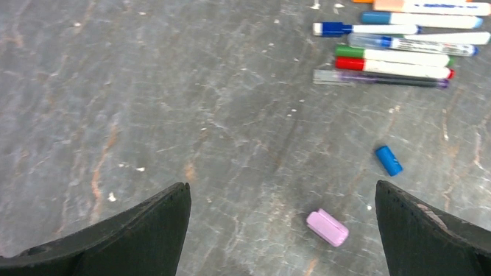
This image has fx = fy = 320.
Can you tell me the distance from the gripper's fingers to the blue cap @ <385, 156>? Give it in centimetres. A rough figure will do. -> 21 cm
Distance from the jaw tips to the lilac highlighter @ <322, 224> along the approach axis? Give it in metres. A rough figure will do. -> 0.07 m
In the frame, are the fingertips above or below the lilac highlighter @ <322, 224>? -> Above
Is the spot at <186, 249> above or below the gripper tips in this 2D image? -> Below
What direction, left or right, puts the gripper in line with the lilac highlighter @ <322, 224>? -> Right
